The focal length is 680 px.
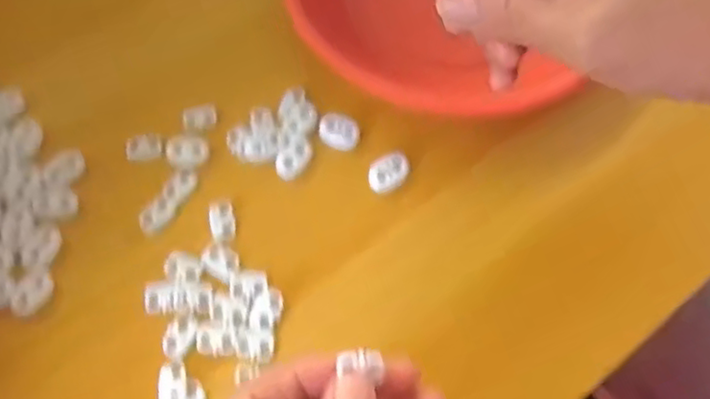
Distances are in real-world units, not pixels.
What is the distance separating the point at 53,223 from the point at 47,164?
1.33 inches

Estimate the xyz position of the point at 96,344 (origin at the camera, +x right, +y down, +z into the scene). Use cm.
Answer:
(-12.4, 7.0, 32.7)

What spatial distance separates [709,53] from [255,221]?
0.215 m

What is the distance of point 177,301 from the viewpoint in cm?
32.9

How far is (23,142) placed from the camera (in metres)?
0.359

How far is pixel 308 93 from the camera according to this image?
37.3 cm

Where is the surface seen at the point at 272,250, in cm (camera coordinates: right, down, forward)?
(-4.2, 2.6, 34.1)

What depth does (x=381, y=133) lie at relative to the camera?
36.3 centimetres

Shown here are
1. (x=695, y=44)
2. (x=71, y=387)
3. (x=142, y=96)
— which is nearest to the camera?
(x=695, y=44)

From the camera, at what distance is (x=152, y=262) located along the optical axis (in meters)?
0.341

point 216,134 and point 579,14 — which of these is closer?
point 579,14

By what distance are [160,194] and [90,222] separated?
37 mm

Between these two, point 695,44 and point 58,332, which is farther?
point 58,332

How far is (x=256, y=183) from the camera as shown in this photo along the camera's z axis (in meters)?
0.354

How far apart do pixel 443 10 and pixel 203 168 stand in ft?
0.494

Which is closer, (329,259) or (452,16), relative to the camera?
(452,16)

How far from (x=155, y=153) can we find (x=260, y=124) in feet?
0.189

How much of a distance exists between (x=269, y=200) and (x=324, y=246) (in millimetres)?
38

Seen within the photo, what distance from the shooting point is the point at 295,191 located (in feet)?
1.160

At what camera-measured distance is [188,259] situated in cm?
33.8

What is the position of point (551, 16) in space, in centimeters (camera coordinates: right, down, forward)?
(7.6, -7.1, 26.4)

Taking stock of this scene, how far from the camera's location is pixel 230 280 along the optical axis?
1.100ft

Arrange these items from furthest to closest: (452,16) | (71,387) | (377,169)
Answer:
(377,169), (71,387), (452,16)
